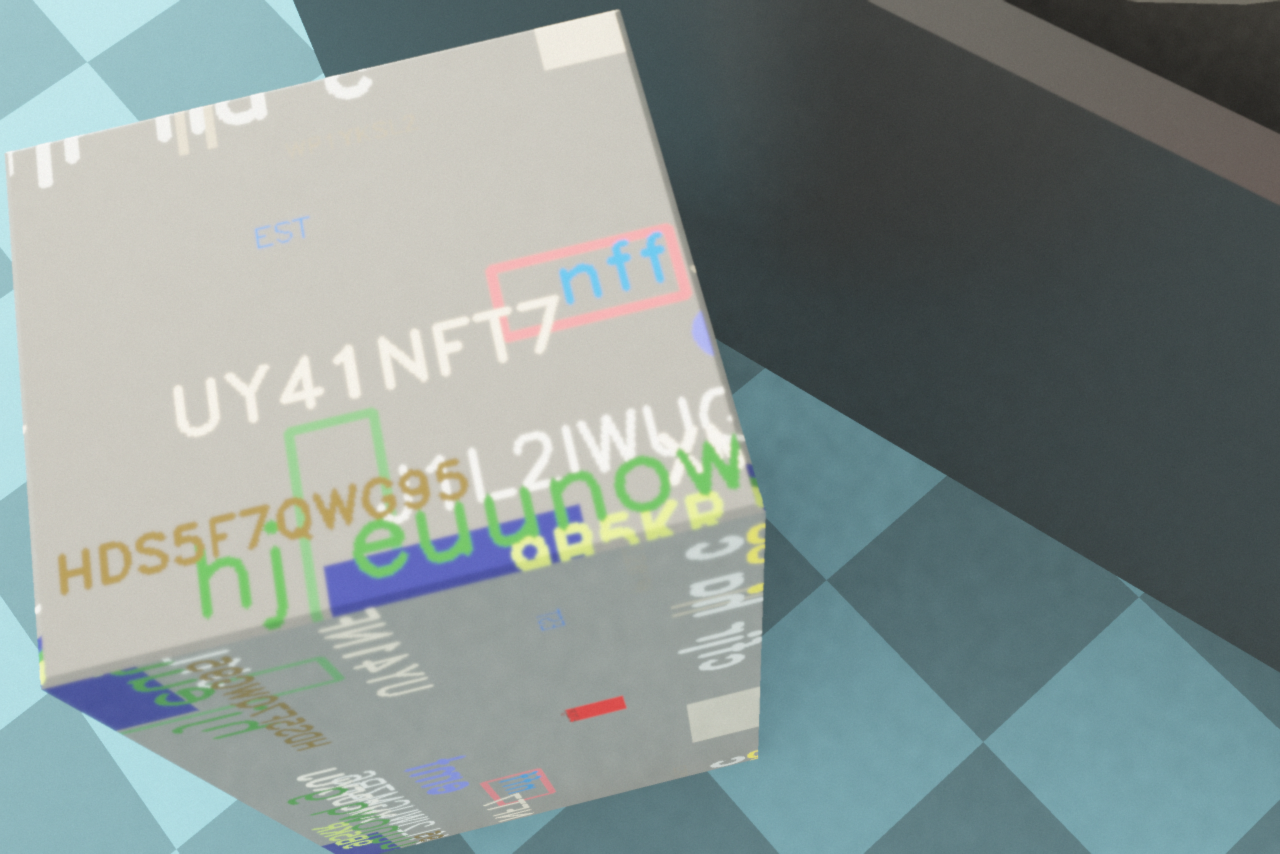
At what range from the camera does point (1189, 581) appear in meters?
0.261

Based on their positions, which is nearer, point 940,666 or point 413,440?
point 413,440

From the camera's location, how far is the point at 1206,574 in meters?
0.255

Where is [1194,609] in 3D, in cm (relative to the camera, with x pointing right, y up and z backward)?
(10.0, -3.3, -26.9)

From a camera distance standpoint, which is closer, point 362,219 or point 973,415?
point 362,219

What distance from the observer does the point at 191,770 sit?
0.189 metres

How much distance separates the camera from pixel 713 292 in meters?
0.285

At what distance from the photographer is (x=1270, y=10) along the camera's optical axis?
21.1cm

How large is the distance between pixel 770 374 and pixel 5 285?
165 millimetres

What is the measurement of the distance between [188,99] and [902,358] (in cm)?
17.8

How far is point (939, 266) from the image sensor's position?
0.227 m

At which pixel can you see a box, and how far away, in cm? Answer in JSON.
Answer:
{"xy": [389, 444], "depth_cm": 15.7}

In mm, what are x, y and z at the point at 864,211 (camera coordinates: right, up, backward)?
(34, 33, -227)

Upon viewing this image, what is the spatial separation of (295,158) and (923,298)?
0.108m

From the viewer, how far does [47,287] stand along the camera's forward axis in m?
0.168

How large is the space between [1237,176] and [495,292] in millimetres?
87

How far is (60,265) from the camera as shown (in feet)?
0.554
